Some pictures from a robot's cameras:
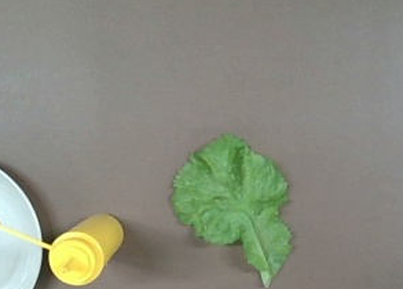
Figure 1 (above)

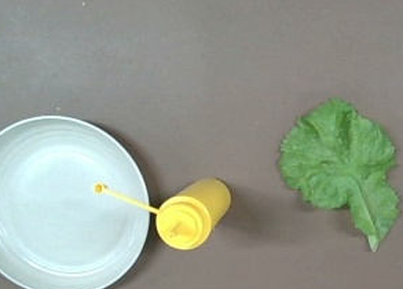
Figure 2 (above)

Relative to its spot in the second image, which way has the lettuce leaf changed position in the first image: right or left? Left.
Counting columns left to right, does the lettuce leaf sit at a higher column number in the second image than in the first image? Yes.
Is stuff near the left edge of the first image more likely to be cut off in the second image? No.
